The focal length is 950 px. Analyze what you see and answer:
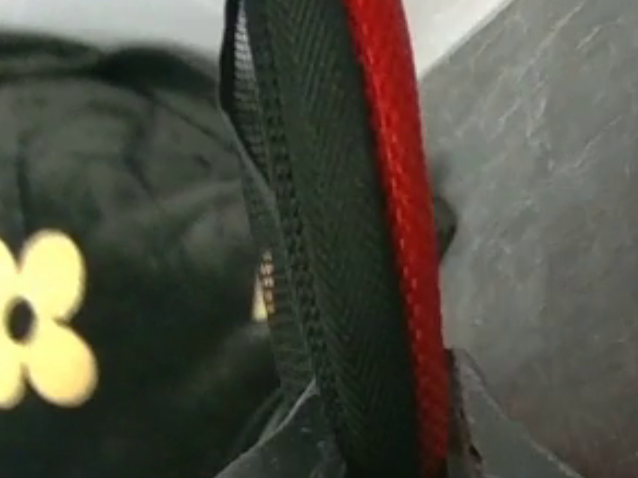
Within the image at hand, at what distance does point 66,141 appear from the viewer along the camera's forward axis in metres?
0.59

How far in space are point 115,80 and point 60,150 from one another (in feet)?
0.24

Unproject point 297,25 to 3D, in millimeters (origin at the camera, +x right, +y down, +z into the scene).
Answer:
(-2, -22, 100)

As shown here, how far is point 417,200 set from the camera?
0.337ft

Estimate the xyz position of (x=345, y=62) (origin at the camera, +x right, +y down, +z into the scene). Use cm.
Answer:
(0.3, -1.8, 9.9)

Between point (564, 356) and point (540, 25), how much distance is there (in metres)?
0.18

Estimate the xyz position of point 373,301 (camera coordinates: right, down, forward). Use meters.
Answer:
(0.006, 0.007, 0.100)

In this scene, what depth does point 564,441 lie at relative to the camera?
0.36 m

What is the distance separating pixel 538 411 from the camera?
1.254 ft

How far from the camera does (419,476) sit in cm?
10.0

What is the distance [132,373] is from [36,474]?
0.09 m

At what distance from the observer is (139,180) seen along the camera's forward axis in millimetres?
568

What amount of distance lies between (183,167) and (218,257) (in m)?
0.07

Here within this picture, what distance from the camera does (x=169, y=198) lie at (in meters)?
0.56

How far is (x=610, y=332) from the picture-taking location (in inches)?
13.99

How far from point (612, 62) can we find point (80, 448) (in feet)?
1.20

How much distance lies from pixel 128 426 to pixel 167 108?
20.5 cm

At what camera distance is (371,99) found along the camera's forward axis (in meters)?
0.10
